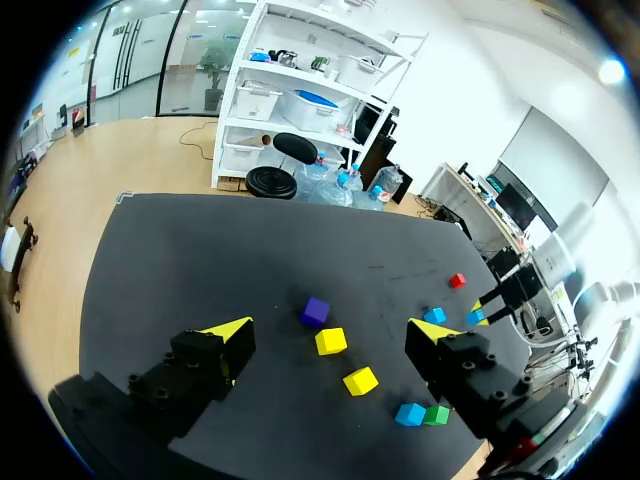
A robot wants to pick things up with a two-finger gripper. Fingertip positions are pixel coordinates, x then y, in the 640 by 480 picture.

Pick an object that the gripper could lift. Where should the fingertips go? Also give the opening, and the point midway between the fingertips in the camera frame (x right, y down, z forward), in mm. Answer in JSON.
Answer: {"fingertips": [[332, 374], [380, 389]], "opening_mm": 79, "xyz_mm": [39, 190, 242]}

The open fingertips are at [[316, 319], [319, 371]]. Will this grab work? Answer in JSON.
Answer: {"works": false, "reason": "blocked"}

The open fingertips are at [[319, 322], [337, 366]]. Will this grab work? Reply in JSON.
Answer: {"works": false, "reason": "blocked"}

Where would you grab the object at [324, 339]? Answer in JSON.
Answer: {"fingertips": [[306, 355], [352, 344]]}

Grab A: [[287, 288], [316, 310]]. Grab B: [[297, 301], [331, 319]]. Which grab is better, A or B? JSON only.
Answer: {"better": "B", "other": "finger_hits_object"}

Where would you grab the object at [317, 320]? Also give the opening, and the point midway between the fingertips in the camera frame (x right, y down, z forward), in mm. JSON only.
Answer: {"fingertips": [[295, 307], [328, 323]], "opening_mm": 52, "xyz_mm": [-25, 102, 289]}

